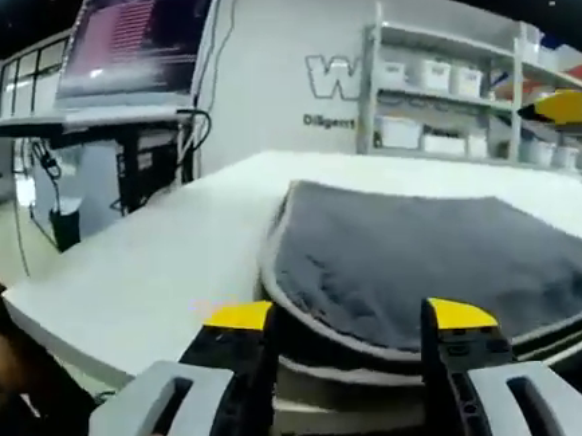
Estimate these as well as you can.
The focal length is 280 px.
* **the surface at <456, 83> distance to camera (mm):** 1978
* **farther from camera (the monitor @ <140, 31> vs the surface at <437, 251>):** monitor @ <140, 31>
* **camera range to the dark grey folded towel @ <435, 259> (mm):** 213
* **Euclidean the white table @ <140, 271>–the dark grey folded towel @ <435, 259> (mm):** 235
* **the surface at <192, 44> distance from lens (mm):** 355
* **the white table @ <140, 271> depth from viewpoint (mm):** 196
